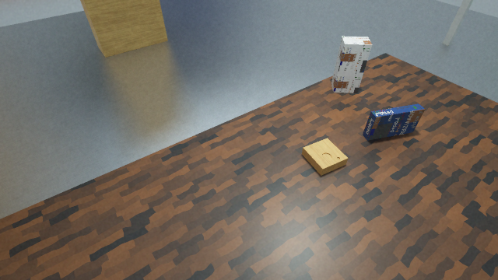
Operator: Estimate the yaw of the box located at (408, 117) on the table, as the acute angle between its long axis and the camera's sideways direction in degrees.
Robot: 13°
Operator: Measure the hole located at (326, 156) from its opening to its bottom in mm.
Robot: 3 mm
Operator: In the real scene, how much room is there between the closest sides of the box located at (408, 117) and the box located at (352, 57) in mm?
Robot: 192 mm
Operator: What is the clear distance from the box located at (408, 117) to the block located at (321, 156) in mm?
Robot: 113 mm
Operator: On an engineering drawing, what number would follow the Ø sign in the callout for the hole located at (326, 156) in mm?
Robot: 25 mm
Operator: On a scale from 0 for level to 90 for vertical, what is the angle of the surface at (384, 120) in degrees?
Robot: 90°
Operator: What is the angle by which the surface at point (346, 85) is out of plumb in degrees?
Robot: 0°
